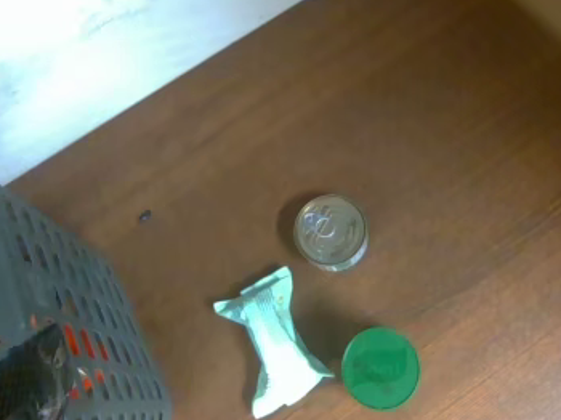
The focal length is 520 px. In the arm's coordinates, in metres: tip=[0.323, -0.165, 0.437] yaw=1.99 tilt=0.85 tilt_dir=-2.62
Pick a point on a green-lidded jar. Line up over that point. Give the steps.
Green-lidded jar: at (382, 359)
Where the gripper would land: (390, 380)
Gap right in the image ≈ -0.006 m
Gap up in the image ≈ 0.016 m
Image right, in the arm's axes = (cos(yaw), sin(yaw)) = (cos(1.99), sin(1.99)) = (-0.407, 0.913)
Image up, in the arm's axes = (-sin(yaw), cos(yaw)) = (-0.913, -0.407)
Move = gap right · image right + gap up · image up = -0.006 · (-0.407, 0.913) + 0.016 · (-0.913, -0.407) = (-0.012, -0.012) m
Target = tip + move = (0.323, -0.165) + (-0.012, -0.012) = (0.311, -0.177) m
Length of the move = √((-0.012)² + (-0.012)²) = 0.017 m
Lined up to begin with (within 0.02 m)? 0.017 < 0.02, so yes
